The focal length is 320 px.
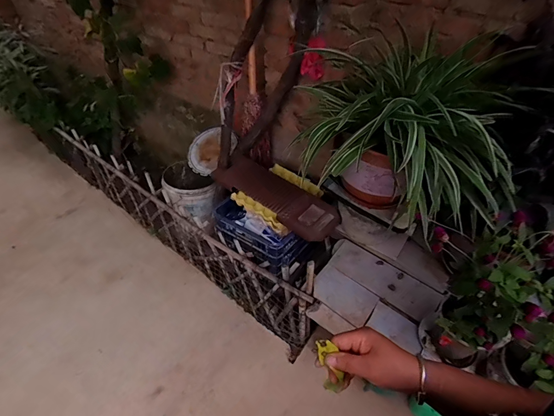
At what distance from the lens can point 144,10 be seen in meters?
1.739

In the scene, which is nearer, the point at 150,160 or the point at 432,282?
the point at 432,282

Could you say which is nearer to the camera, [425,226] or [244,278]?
[425,226]

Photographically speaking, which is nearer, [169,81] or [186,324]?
[186,324]

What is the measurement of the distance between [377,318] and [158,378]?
2.910 ft

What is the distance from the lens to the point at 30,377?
1.269 m

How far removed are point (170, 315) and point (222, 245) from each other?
0.455m

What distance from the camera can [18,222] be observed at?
6.041 feet

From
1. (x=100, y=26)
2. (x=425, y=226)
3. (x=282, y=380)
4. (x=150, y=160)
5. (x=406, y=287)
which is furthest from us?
(x=150, y=160)

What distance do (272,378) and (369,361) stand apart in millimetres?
1075

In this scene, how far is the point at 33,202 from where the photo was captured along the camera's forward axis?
1.936 metres

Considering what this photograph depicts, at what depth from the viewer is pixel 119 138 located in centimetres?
223.0

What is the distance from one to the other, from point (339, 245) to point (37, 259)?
1599mm

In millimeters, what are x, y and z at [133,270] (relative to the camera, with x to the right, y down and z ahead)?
(-753, 326, 1670)

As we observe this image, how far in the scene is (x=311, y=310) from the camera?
114.9 centimetres

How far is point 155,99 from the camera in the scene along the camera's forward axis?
2070 mm

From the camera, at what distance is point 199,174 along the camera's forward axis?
1803 mm

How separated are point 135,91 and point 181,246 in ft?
3.670

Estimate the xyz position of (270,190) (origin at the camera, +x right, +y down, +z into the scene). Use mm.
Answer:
(-30, -80, 1441)

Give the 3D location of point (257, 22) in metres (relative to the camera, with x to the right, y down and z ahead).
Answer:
(-0.077, -0.732, 1.258)

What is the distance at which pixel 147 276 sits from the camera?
164.4 cm

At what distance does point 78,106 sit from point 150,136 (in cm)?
51.8

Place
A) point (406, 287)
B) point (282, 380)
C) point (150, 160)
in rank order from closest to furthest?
point (406, 287) < point (282, 380) < point (150, 160)
